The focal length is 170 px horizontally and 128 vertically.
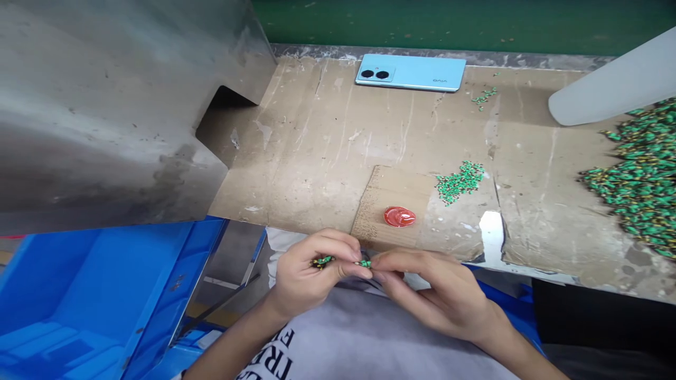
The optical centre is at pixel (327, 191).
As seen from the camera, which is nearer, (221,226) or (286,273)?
(286,273)

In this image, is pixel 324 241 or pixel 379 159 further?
pixel 379 159

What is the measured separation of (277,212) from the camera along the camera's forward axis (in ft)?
0.85

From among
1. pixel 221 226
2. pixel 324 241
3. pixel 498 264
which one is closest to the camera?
pixel 324 241

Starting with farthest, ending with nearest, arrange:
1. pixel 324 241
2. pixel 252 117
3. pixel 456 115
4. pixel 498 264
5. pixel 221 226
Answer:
pixel 221 226 > pixel 252 117 > pixel 456 115 > pixel 498 264 > pixel 324 241

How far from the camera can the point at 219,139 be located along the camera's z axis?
293mm

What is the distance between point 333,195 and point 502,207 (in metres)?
0.24

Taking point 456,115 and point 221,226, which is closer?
point 456,115

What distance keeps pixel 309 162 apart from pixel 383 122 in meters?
0.15

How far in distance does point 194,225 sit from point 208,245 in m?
0.14

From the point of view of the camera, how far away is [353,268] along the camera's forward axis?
0.493 feet

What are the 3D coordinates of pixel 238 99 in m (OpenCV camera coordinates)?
(-0.160, -0.220, 0.296)

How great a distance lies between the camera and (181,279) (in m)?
0.44

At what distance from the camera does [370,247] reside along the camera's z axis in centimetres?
23.4

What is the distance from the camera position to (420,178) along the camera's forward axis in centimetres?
24.4

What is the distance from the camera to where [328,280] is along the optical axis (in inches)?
6.01

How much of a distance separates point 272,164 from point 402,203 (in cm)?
21.9

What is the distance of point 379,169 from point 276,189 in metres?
0.17

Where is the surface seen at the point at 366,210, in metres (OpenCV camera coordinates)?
(0.057, 0.037, 0.243)

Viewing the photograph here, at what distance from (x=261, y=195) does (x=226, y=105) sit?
0.23 metres

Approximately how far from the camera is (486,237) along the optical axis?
22.4 centimetres

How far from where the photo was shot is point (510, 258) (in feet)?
0.71

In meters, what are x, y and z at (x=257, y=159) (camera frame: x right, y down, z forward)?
(-0.117, -0.070, 0.277)
